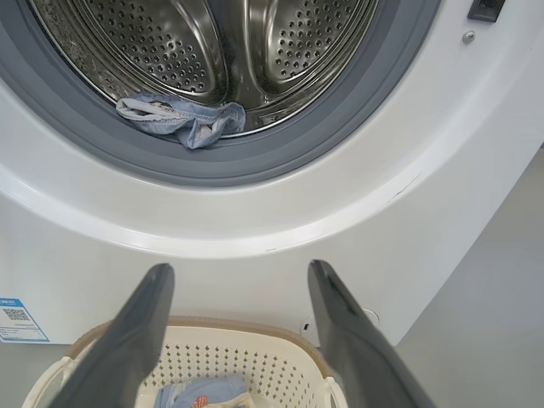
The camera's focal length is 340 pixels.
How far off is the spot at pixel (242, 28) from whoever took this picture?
55.4 cm
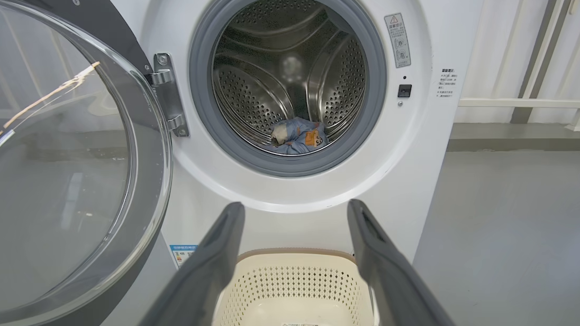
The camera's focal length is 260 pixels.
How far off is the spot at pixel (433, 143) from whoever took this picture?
46.4 cm
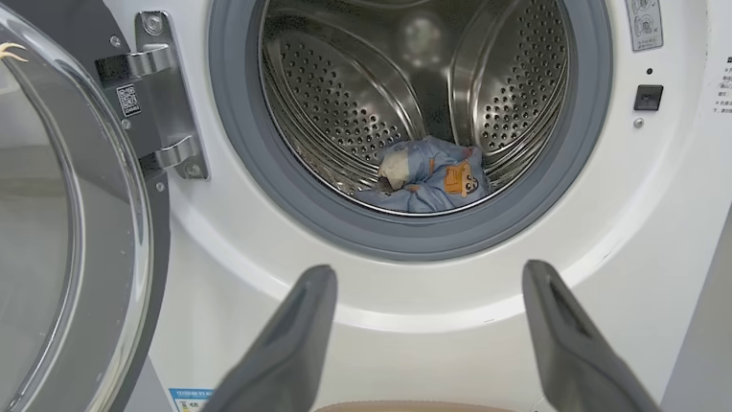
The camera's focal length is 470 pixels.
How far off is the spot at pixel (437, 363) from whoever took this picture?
50.8 cm
